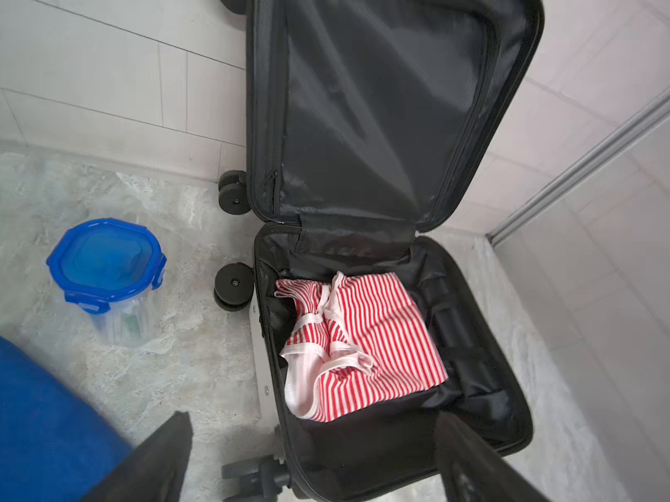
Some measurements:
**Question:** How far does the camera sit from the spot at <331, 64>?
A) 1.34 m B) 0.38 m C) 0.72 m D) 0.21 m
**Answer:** B

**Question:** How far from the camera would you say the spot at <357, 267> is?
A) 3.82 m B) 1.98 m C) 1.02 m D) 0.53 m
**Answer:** D

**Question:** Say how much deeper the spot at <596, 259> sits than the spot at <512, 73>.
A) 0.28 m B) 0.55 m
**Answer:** A

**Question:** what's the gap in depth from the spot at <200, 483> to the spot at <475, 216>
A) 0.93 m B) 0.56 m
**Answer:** B

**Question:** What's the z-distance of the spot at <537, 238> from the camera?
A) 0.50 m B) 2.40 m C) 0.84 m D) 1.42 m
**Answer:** C

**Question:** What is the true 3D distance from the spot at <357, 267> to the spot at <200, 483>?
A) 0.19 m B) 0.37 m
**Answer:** B

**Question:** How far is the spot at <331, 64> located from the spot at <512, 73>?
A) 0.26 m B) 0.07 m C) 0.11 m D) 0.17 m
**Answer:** A

